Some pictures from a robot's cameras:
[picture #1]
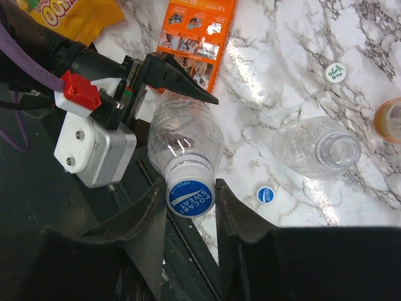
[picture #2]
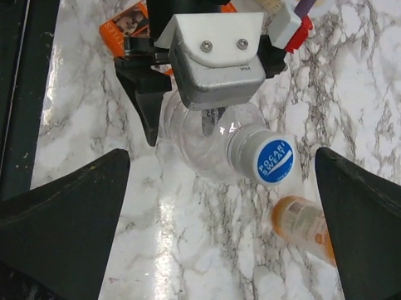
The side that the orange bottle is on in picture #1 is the right.
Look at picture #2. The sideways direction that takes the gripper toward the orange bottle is right.
